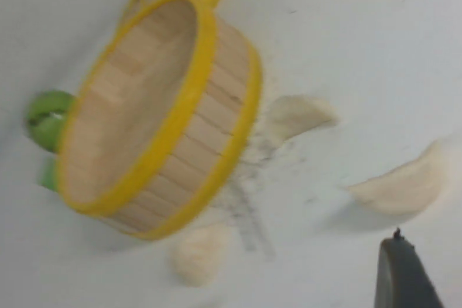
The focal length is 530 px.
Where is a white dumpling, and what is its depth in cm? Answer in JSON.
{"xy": [399, 192], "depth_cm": 27.5}
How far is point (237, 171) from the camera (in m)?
0.414
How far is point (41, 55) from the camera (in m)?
0.867
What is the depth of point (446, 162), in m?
0.278
